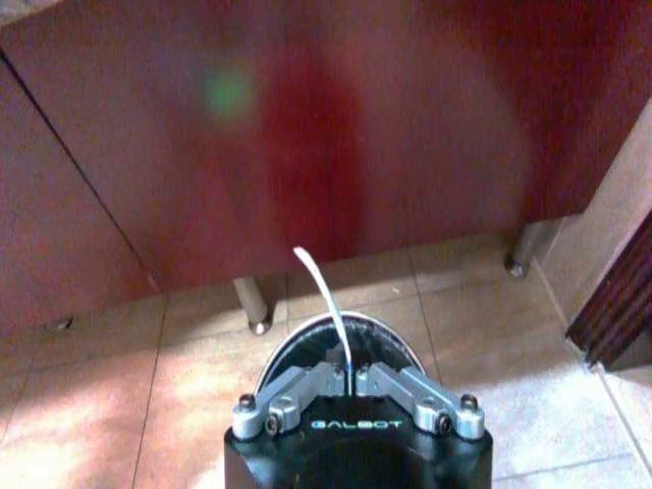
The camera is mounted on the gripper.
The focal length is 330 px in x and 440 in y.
what depth is the trash bin located at 306,348 at
I need it in metres. Digits only.
0.462

How far away does the surface at 384,262 sit from the point where this was shot? I need it in metres. Digits only.
0.827

how far is the trash bin located at 306,348 from the surface at 623,431 in real life
I need it in metres. Digits only.
0.594

Please tell me the depth of the surface at 568,85 as seen from the camera. I need it in metres. Digits only.
0.436

Please estimate how far the surface at 384,262 lies from the surface at 317,142. I need it in metres. Digits only.
0.433

does the surface at 68,265 exceed 0.3 m in distance from the camera
Yes

Guess how far the surface at 317,142 is from the lens. I need it in metres. Digits only.
0.443

Based on this photo, what's the distance between the surface at 635,403 and the surface at 568,85? I need it in metres. Digits only.
0.481

